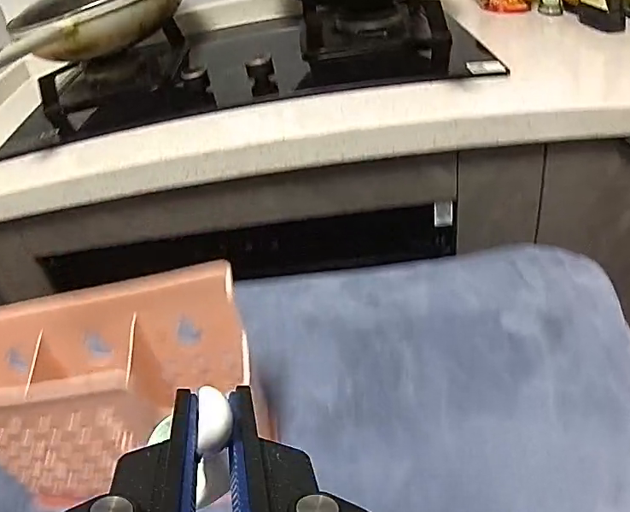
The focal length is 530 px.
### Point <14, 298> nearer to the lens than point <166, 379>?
no

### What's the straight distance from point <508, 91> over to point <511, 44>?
18.9cm

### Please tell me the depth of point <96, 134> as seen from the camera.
67.9cm

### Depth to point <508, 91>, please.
61.6cm

